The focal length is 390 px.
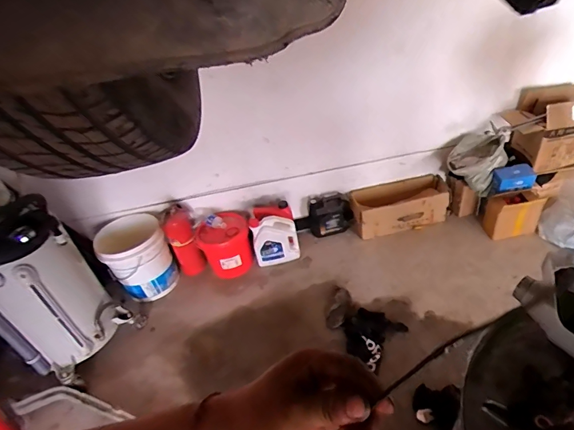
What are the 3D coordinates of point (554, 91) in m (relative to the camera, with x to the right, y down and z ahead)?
(1.508, -0.699, 1.959)

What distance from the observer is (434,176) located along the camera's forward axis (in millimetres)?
2204

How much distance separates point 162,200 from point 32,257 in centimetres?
63.2

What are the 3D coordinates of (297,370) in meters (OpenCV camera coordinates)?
(0.011, 0.129, 0.328)

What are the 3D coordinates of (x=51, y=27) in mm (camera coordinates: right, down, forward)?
(-122, -100, 228)

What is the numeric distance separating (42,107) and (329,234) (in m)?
1.973

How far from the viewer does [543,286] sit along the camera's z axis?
66.6 cm

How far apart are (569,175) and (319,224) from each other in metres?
1.498

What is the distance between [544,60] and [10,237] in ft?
8.595

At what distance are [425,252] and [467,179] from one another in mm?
498

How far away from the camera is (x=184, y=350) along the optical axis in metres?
1.910

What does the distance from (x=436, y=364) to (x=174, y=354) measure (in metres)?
1.164

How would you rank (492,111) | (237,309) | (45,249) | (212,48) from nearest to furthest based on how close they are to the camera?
1. (212,48)
2. (45,249)
3. (237,309)
4. (492,111)

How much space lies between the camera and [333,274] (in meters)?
2.030

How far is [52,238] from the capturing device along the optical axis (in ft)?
4.993

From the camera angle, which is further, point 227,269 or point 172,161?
point 227,269

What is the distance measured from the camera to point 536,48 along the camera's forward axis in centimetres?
199.0

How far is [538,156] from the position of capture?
1.929 m

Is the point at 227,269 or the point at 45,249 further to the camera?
the point at 227,269

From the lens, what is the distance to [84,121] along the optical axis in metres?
0.366

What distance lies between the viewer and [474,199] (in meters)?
2.129

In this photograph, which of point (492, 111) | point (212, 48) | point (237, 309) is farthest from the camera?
point (492, 111)

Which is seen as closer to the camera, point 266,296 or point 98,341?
point 98,341
